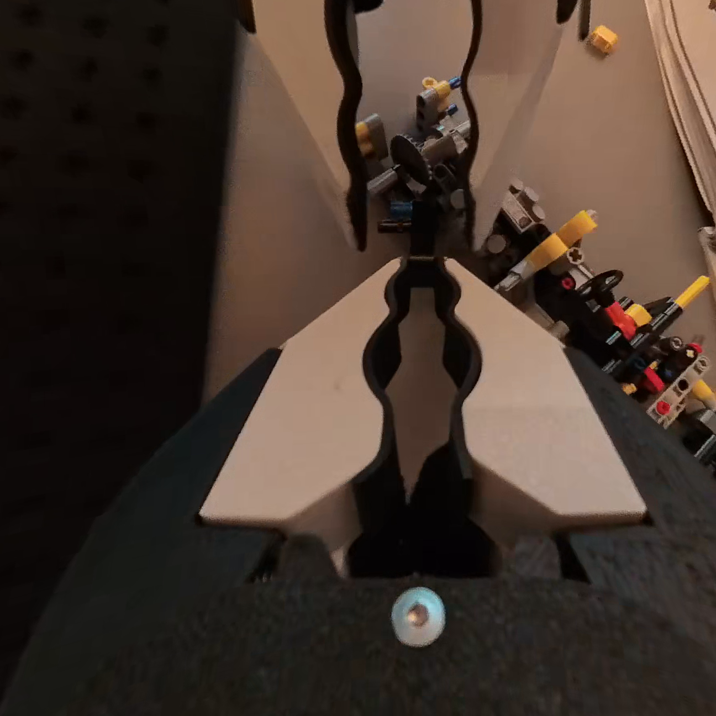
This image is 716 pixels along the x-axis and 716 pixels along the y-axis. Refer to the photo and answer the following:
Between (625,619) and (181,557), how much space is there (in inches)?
2.18

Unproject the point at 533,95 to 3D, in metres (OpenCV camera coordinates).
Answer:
(0.046, -0.069, 0.103)

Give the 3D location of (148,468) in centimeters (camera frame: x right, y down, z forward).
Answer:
(-3.2, 1.7, 7.9)

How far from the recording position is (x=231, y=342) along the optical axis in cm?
20.7

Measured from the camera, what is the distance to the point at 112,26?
0.194 meters

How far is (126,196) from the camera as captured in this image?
0.189 meters

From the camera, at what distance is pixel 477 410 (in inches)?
3.13

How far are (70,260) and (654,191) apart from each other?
285 millimetres

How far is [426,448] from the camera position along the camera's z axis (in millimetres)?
207

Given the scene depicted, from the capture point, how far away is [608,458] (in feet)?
0.224

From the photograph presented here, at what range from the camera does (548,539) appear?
0.061 metres

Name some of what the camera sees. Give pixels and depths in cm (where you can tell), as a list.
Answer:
- table (626, 145): 22.4 cm
- black axle (585, 15)

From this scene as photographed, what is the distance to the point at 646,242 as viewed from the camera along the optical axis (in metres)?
0.219

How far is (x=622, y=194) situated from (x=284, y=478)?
0.800 feet
